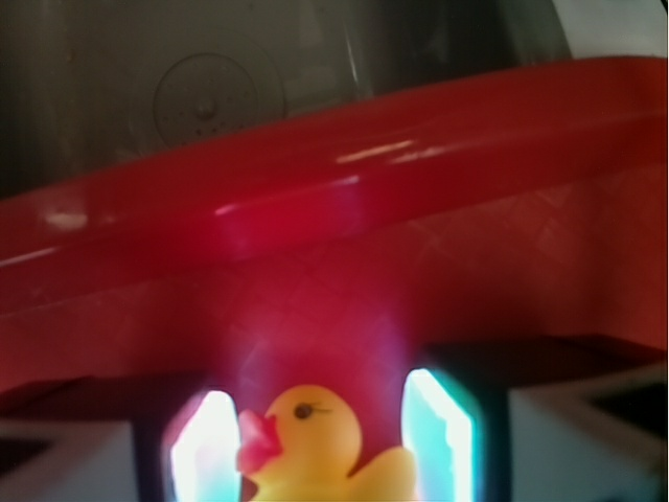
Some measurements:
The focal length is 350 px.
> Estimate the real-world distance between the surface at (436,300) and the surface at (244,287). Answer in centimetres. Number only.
3.4
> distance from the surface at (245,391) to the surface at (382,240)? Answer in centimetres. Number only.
3.7
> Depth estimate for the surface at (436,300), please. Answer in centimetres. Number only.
6.1
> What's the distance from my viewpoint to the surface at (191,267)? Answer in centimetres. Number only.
6.1
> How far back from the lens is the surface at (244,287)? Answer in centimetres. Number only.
6.2
